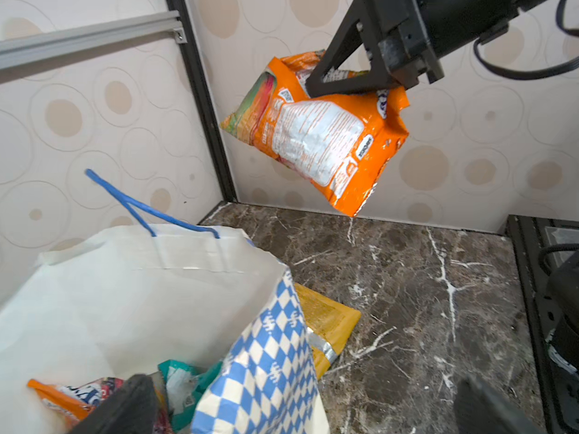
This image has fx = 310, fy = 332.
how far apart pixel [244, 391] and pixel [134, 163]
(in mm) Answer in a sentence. A string stretched from pixel [244, 391] to pixel [134, 163] would measure 609 mm.
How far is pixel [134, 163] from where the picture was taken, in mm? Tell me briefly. The range from the camera to pixel [134, 163] is 684 mm.
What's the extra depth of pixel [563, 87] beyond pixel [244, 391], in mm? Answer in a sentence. Relative to the camera, pixel [563, 87] is deeper than pixel [244, 391] by 304 mm.
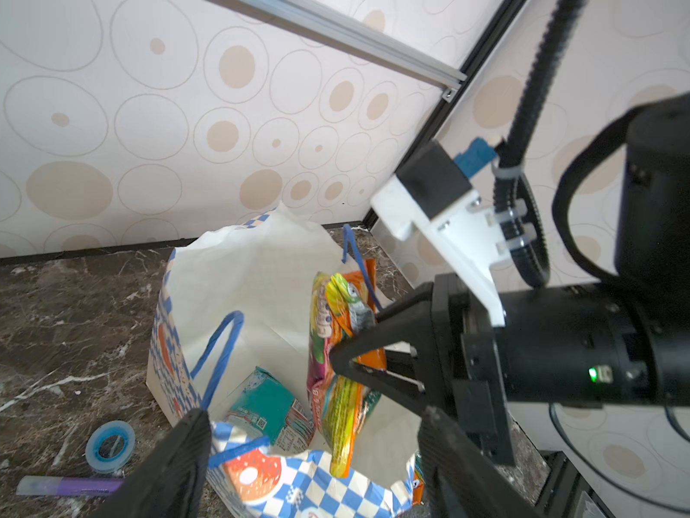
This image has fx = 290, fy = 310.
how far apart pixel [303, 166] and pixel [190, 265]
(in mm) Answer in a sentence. A string stretched from pixel [303, 166] to pixel [190, 265] would measure 467 mm.
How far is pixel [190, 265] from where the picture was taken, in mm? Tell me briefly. The range from the camera to pixel [190, 265] is 256 mm.
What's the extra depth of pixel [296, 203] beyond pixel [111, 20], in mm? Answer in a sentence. Relative to the camera, pixel [296, 203] is deeper than pixel [111, 20] by 437 mm.
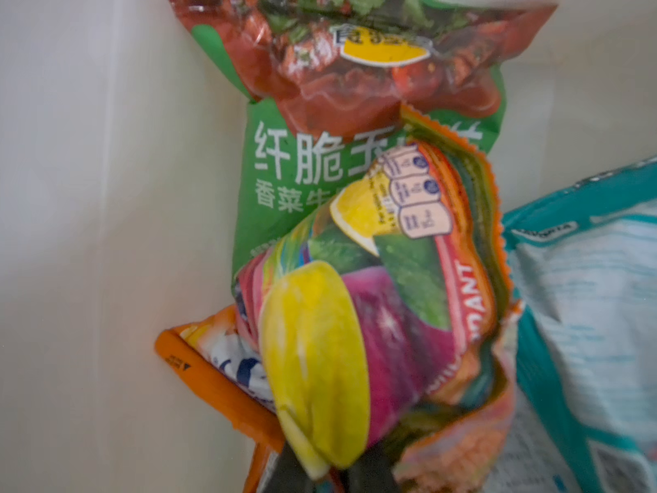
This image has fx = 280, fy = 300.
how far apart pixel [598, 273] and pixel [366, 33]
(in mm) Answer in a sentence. A string stretched from pixel [598, 273] to pixel [366, 33] would measure 97 mm.
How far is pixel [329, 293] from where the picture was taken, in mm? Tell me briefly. The range from the camera to pixel [329, 293] is 64 mm.
